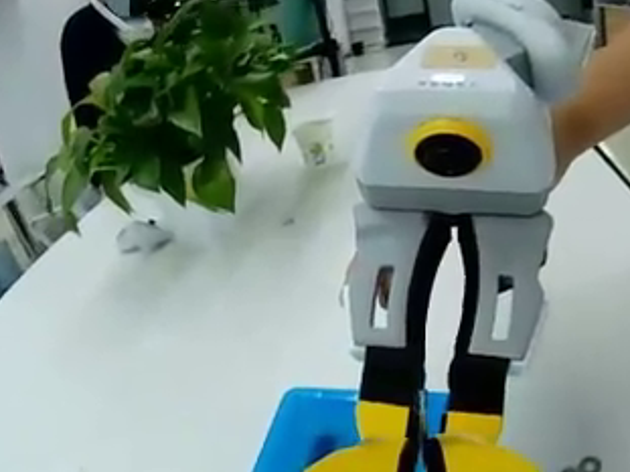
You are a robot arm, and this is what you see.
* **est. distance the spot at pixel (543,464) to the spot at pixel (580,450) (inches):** 1.1
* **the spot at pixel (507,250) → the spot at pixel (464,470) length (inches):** 4.0
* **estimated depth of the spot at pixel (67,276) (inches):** 29.0
